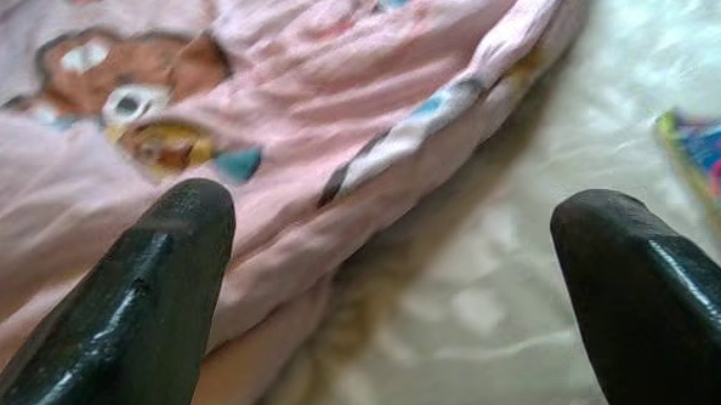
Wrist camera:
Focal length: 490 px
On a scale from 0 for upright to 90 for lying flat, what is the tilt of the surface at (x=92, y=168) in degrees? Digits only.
55

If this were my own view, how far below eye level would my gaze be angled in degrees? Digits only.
52

